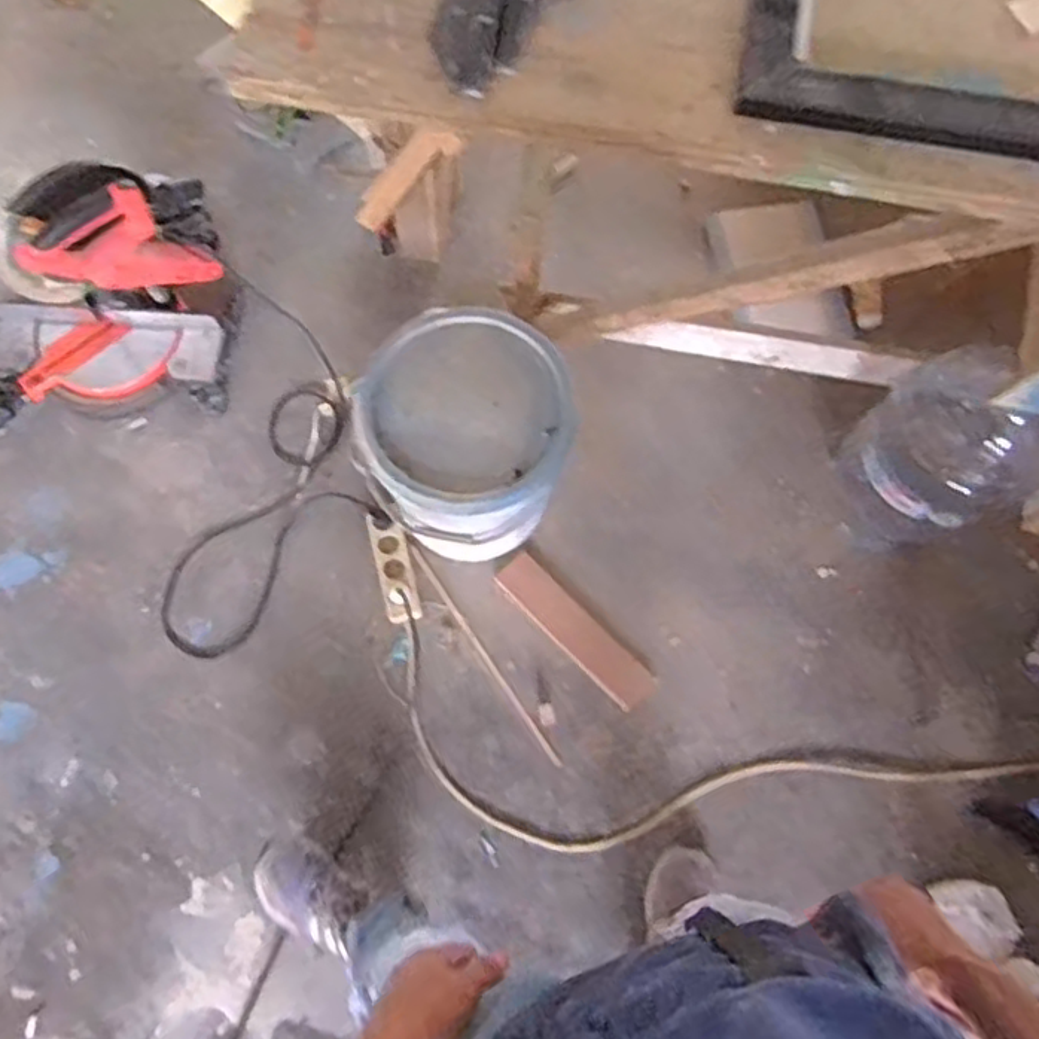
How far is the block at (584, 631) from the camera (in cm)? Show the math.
Opposite edges: (504, 562), (646, 699)
Real size ~ 33.0 cm
Apparent size = sqrt((646 - 504)**2 + (699 - 562)**2) = 197 px
Focal length ~ 870 px
Distance from the camera = focal length * real size / apparent size = 870 * 33.0 / 197 = 145.7 cm
